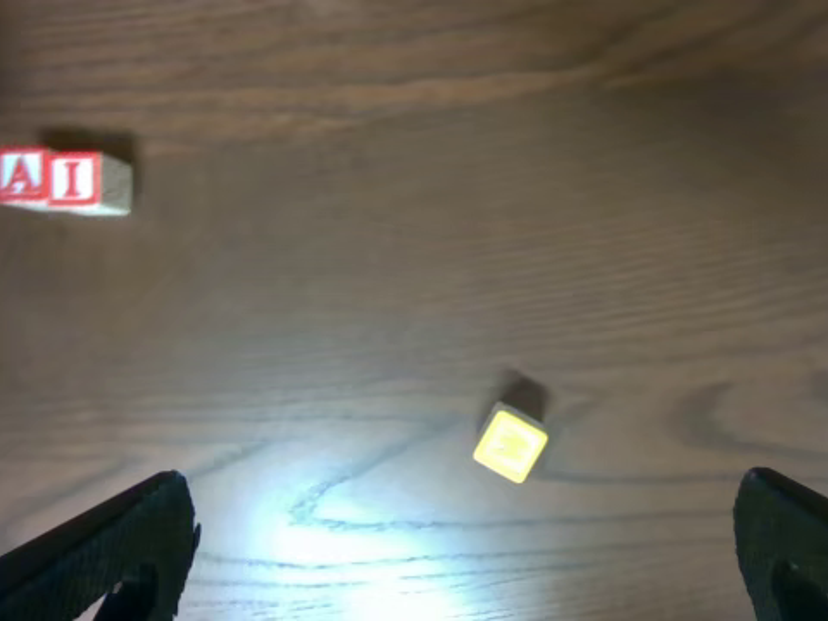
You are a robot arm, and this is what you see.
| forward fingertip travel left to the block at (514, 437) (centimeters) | 17.2 |
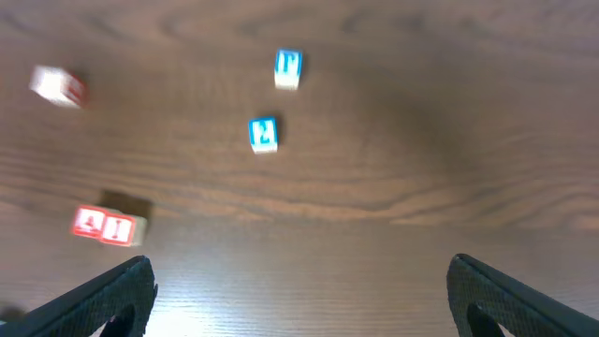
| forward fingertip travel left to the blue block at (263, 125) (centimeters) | 26.0 |
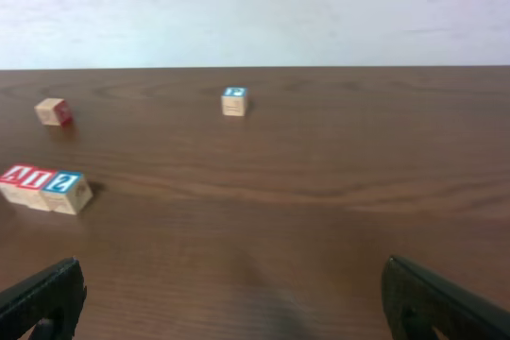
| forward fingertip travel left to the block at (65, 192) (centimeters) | 18.1 |
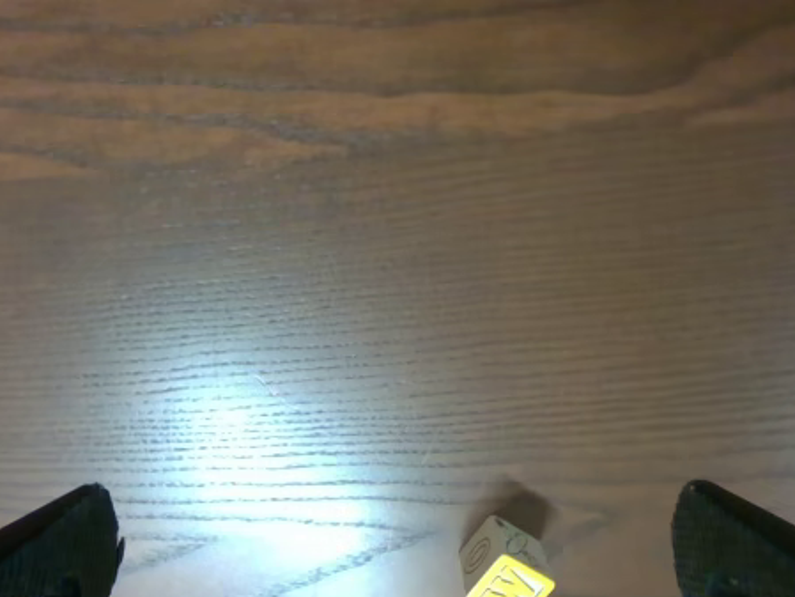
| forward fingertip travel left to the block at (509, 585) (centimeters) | 10.9 |
